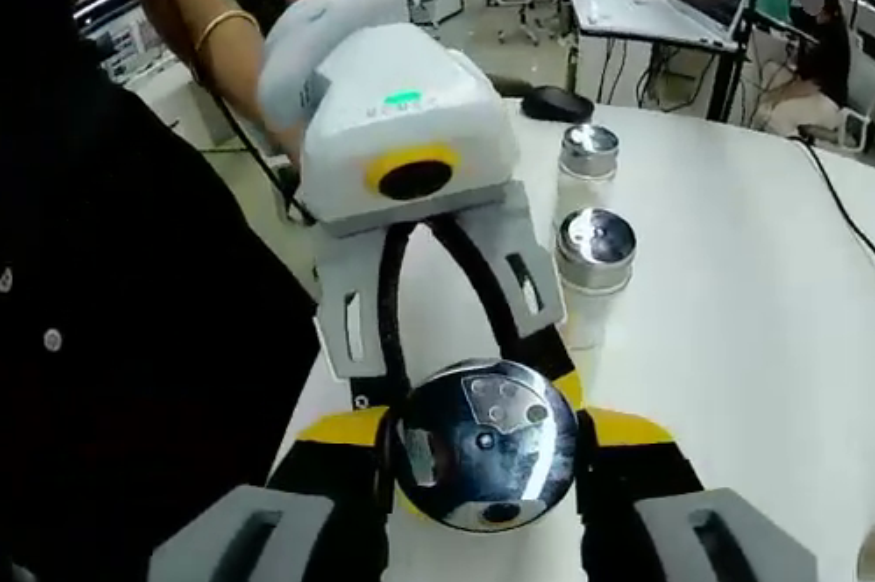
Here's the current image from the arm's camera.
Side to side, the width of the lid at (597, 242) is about 4 centimeters.
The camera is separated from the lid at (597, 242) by 19 centimeters.
